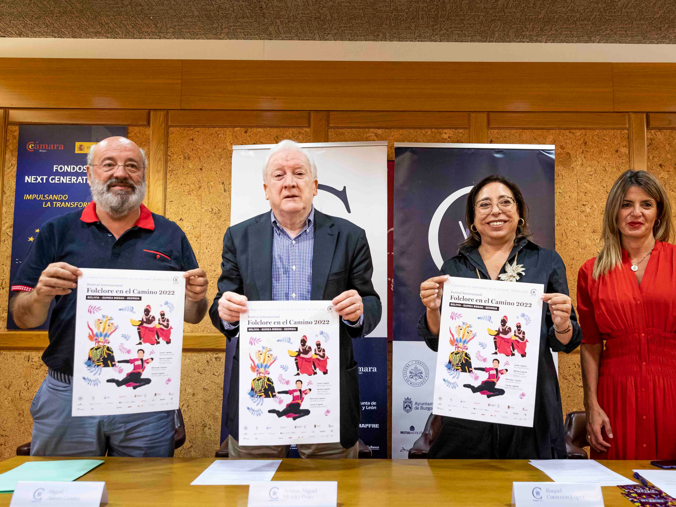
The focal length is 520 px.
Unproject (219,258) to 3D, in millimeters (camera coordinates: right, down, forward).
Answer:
(-862, 39, 3885)

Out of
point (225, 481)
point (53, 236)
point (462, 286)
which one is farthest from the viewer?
point (53, 236)

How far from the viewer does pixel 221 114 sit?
392 centimetres

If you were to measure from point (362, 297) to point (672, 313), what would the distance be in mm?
1316

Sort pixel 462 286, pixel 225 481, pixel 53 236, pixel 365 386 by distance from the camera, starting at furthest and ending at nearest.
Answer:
pixel 365 386, pixel 53 236, pixel 462 286, pixel 225 481

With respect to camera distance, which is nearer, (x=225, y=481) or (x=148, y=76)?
(x=225, y=481)

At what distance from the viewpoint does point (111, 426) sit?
216cm

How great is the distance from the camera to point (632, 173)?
2.30m

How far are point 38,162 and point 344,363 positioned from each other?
10.1 ft

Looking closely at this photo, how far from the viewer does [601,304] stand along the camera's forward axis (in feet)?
7.22

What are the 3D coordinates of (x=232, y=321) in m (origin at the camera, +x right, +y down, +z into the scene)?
(-0.38, 0.25, 1.90)

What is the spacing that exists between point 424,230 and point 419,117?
864 millimetres

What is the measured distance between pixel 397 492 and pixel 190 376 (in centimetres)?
262

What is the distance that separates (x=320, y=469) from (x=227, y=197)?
99.5 inches

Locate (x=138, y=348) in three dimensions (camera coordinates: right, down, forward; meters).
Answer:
(-0.71, 0.34, 1.91)

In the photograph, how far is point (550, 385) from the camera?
2.03 metres

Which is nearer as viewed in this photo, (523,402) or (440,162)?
(523,402)

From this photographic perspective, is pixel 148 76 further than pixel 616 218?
Yes

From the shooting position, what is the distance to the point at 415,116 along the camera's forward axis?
3.82 m

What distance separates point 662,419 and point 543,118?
2.37 metres

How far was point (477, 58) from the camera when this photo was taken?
4.08m

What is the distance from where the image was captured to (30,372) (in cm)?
381

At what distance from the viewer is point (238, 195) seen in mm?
3697
